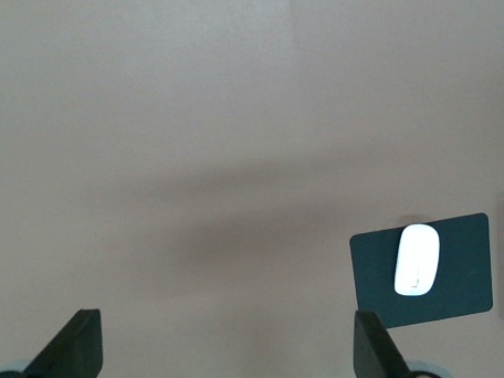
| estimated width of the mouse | 6.1 cm |
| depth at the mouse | 62.3 cm |
